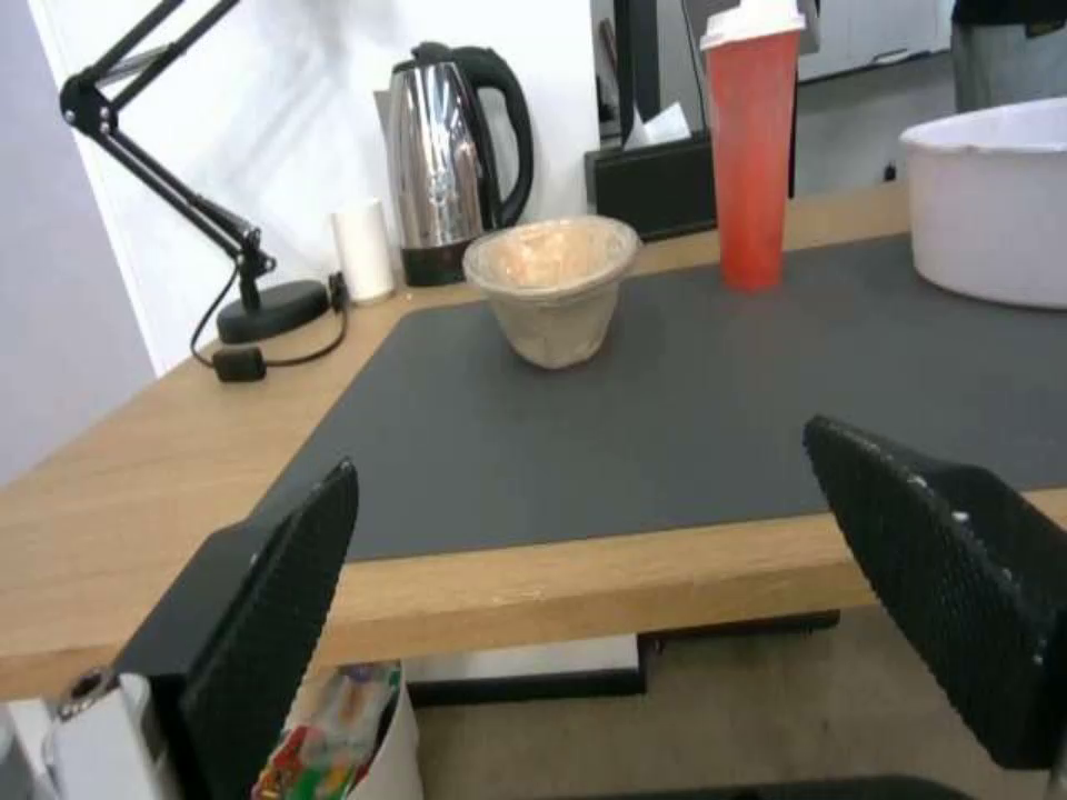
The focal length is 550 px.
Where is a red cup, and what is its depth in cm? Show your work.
Position in the image: (750, 70)
Endpoints: (714, 161), (788, 161)
Apparent span = 788 - 714 = 74 px
Real span: about 6.5 cm
Distance from the camera = focal length * real span / apparent span = 550 * 6.5 / 74 = 48.3 cm
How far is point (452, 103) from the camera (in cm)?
72.5
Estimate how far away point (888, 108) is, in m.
2.781
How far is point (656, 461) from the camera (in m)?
0.332
